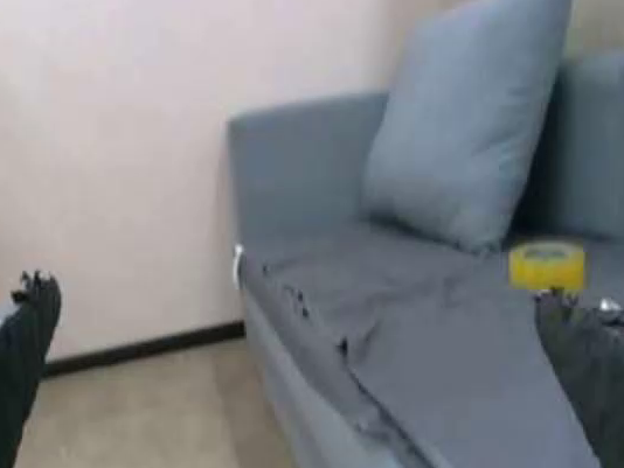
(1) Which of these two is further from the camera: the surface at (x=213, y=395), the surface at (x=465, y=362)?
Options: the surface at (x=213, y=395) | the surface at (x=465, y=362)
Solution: the surface at (x=213, y=395)
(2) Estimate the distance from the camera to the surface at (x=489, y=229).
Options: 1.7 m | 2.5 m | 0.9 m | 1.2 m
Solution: 1.2 m
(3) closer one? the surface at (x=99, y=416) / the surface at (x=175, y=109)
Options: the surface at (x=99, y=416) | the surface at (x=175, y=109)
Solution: the surface at (x=99, y=416)
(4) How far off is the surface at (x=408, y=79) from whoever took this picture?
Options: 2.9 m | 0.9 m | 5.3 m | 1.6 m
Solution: 1.6 m
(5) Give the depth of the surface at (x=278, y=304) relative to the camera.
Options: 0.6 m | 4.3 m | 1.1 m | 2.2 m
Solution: 1.1 m
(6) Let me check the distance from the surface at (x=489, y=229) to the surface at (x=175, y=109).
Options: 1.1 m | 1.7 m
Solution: 1.1 m
